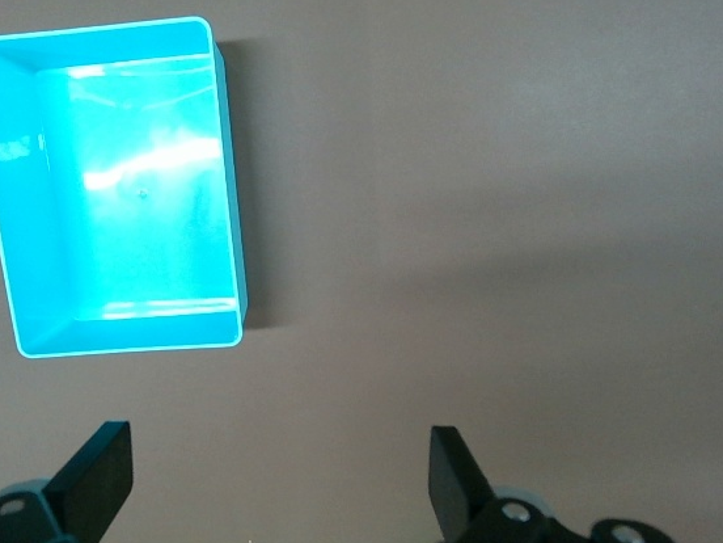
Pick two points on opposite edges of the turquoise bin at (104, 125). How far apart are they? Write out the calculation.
Real size: about 32.4 cm
Edges: (91, 28), (122, 350)
Apparent size = sqrt((122 - 91)^2 + (350 - 28)^2) = 323 px
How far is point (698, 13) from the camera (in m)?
0.547
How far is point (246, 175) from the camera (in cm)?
59.0
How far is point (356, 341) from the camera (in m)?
0.621
